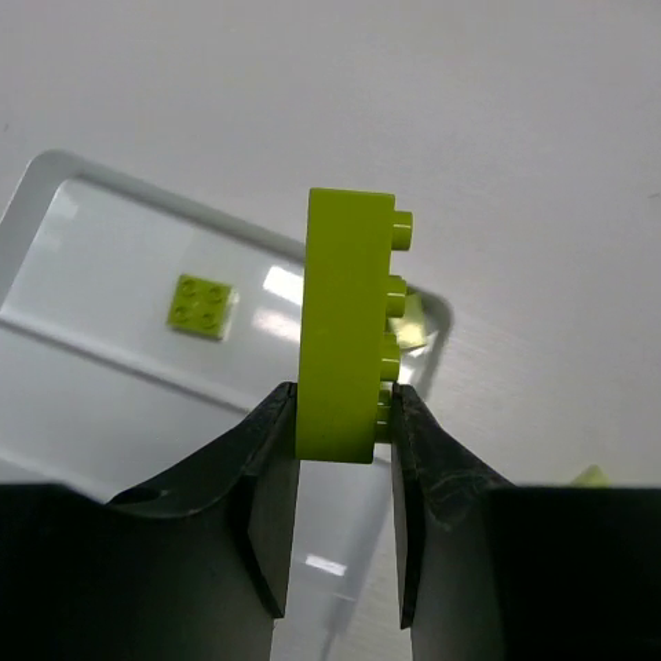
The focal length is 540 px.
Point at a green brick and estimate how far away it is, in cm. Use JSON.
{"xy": [347, 324], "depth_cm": 12.3}
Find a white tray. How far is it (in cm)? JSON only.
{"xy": [76, 263], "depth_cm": 33.5}
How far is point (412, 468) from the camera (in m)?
0.087
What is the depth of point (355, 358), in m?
0.125
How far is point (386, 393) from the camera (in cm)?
13.6
